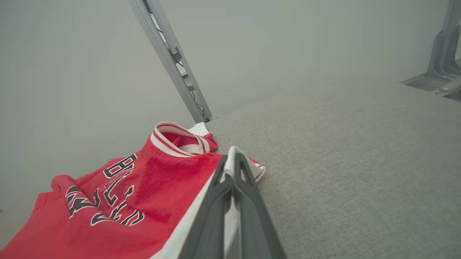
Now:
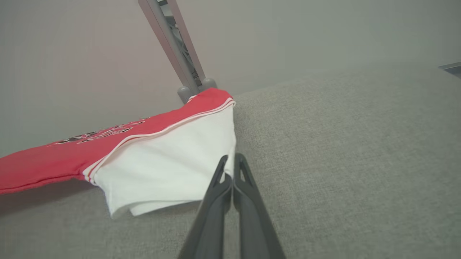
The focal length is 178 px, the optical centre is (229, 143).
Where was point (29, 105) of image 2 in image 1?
[82, 150]
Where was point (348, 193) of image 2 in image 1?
[290, 125]
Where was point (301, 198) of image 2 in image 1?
[267, 132]
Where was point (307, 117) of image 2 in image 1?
[272, 106]
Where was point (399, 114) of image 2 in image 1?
[320, 93]
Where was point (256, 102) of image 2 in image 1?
[244, 108]
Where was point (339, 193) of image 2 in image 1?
[286, 126]
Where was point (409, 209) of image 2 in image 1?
[320, 122]
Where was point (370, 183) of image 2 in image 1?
[302, 119]
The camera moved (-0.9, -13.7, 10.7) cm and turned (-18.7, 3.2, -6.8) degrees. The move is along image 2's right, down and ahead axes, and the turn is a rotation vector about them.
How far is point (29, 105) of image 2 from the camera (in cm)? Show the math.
Same point in image 1: (82, 150)
Lens distortion: too large to triangulate
Depth by eye ≈ 47.1 cm
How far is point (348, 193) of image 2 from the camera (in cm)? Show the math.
Same point in image 1: (290, 125)
Lens distortion: small
Without the rotation = (290, 125) rotated by (18.7, -3.2, 6.8) degrees = (289, 71)
Disparity in y = 71 - 193 = -122 px
Pixels from centre = 71 - 143 = -72 px
Depth = (focal length * move down - pixels from centre * move ahead) / disparity = (178 * (-13.7) - (-72) * 10.7) / (-122) = (-2438.6 - (-770.4)) / (-122) = -1668.2 / (-122) = 13.7 cm
